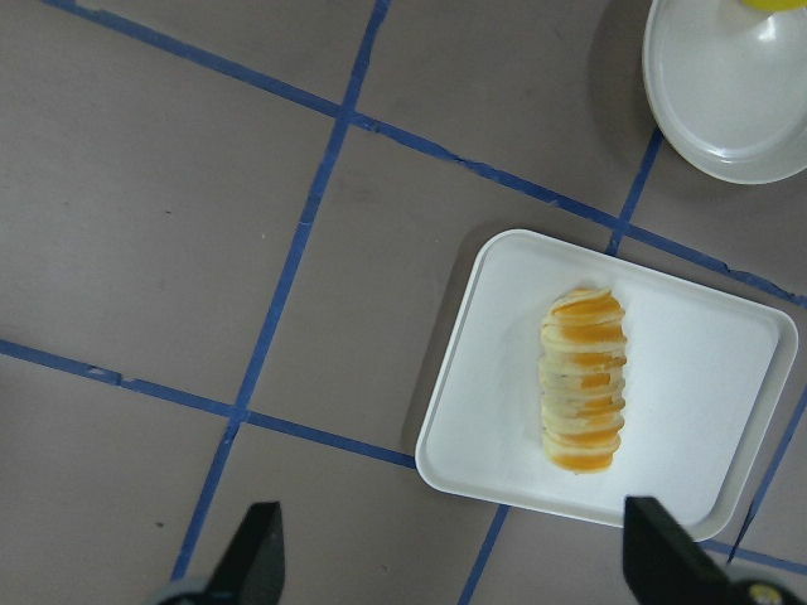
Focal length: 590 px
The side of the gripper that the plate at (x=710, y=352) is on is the right.
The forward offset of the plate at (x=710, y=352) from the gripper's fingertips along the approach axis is 0.346 metres.
